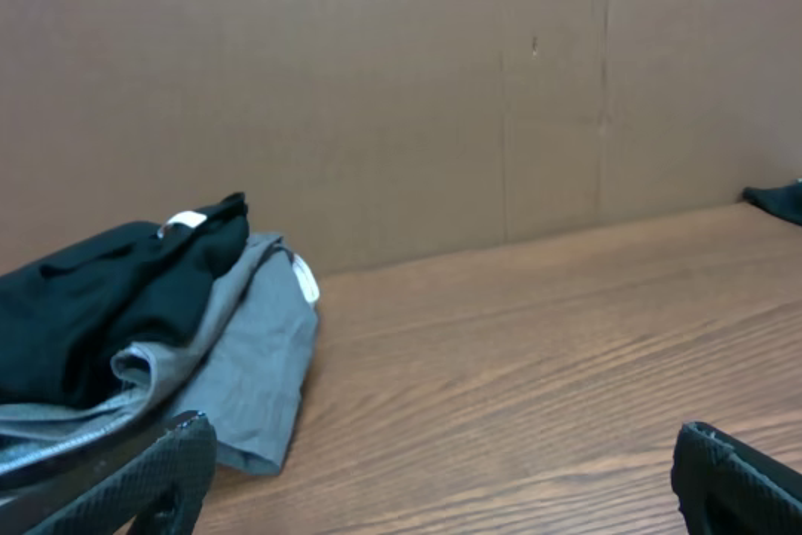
In the pointing direction, the distance still to close between the jaws and the grey garment at pixel column 37, row 431 is six inches.
The horizontal offset in the image from the tool tip to the grey garment at pixel column 37, row 431 is ten inches left.
